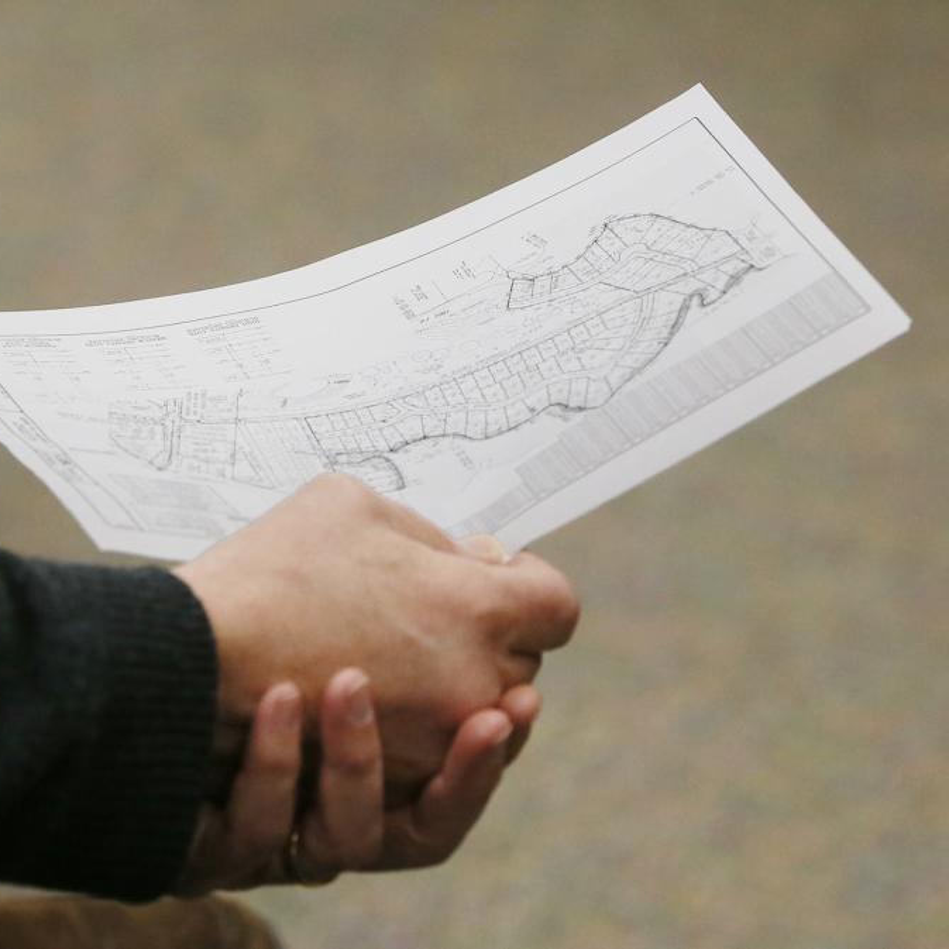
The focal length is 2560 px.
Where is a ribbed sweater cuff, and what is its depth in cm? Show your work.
Location: (143, 729)
Edge pixels: (134, 898), (151, 568)
Span in the image = sqrt((151 - 134)^2 + (898 - 568)^2) = 330 px
True span: about 8.9 cm
Distance = focal length * true span / span in the image = 2560 * 8.9 / 330 = 69.0 cm
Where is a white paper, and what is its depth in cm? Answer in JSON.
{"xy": [442, 354], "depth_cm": 75.7}
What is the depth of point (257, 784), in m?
0.744
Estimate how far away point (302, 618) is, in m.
0.737
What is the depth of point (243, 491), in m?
0.808
